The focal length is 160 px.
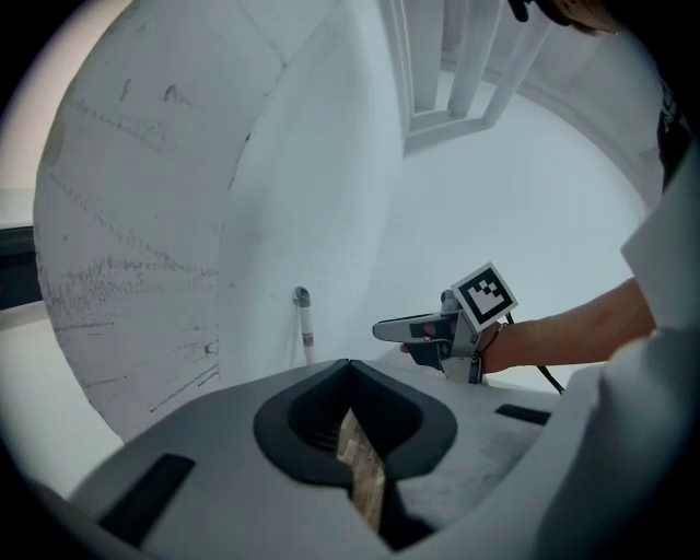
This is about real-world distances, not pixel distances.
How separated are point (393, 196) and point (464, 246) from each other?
1.641ft

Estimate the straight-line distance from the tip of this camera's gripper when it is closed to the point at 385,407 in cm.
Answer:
4.4

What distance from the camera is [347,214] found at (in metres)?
0.390

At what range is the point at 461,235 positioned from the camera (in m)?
0.818

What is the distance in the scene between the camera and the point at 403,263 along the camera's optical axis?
93.3cm

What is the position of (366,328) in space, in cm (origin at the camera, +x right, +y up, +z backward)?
(11.4, -31.0, -103.8)

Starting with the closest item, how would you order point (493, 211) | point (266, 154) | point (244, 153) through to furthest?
point (244, 153) → point (266, 154) → point (493, 211)

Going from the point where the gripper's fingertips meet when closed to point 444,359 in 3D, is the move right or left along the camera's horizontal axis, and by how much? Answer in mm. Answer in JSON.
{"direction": "right", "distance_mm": 119}

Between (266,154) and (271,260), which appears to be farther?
(271,260)

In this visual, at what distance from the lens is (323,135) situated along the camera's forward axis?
19.9 cm

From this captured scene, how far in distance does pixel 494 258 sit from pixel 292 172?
1.083 m

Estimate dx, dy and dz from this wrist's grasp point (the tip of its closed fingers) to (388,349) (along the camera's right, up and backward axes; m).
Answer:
(0.249, -0.395, -0.906)

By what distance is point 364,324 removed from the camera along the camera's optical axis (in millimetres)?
1038

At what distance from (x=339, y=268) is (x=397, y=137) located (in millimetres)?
682

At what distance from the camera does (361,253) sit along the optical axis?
625 mm

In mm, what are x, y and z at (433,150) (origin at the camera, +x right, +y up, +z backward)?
(517, 801, -795)

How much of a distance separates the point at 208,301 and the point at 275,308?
151 millimetres

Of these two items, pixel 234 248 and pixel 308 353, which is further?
pixel 308 353

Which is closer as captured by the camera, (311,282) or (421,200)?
(311,282)

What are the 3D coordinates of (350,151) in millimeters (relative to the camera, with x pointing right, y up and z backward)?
(3, 267, -291)

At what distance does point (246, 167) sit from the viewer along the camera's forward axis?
4.84 inches

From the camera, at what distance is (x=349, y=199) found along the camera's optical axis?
0.371 metres

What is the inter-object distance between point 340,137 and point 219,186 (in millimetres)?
265

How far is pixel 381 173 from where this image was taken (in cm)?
53.6

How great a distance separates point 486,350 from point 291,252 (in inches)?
11.90

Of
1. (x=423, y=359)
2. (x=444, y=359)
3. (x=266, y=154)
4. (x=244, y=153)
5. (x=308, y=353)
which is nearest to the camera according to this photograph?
(x=244, y=153)

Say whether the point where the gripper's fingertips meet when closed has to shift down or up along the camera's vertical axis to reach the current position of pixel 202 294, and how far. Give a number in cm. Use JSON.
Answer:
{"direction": "up", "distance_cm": 4.4}
